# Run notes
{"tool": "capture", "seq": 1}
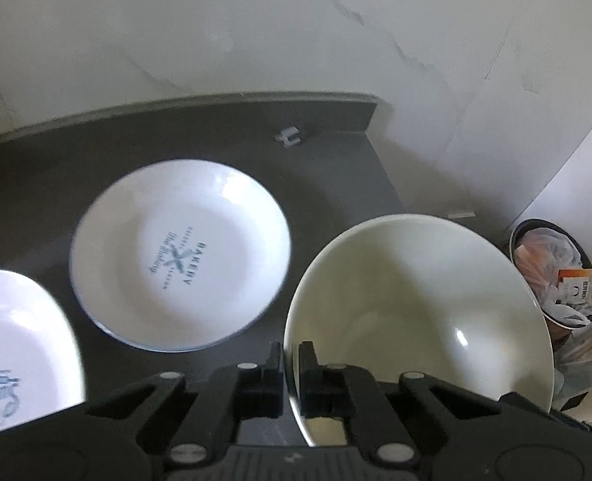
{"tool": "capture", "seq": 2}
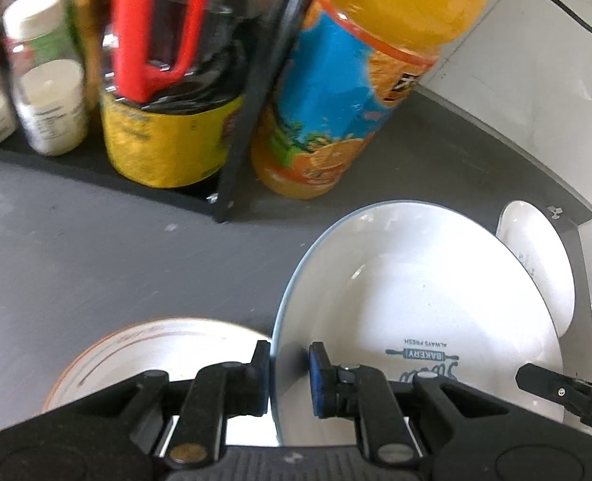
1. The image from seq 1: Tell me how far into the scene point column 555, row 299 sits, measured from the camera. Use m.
~0.47 m.
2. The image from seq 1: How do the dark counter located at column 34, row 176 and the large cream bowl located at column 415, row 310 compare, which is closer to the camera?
The large cream bowl.
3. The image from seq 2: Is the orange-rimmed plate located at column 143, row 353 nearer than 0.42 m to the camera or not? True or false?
True.
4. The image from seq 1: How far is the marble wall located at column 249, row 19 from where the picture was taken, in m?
~0.28 m.
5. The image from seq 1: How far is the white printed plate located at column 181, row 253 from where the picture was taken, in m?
~0.28 m.
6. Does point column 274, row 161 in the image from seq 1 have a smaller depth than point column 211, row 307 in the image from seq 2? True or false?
False.
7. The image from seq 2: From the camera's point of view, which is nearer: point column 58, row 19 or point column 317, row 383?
Point column 317, row 383.
